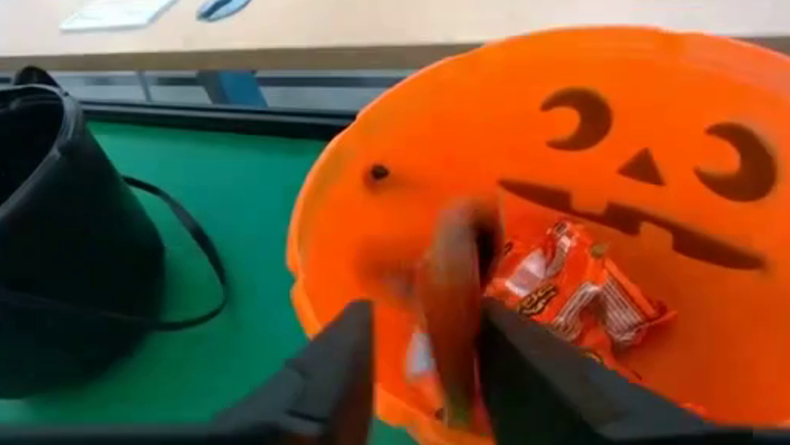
[request] Need the left-right offset of the orange bucket at (753, 227) wrt the fingertips. Report lengths in m.
[reply] 0.133 to the right
[request] Teleop check — nudging the hand 0.03 m forward, would it still be short of the orange bucket at (753, 227)?
[reply] Yep.
[request] Lateral shift needed to align the end effector with the orange candy at (451, 326), in m?
[reply] 0.004 to the right
[request] What is the depth value of the orange candy at (451, 326), in m?
[reply] 0.098
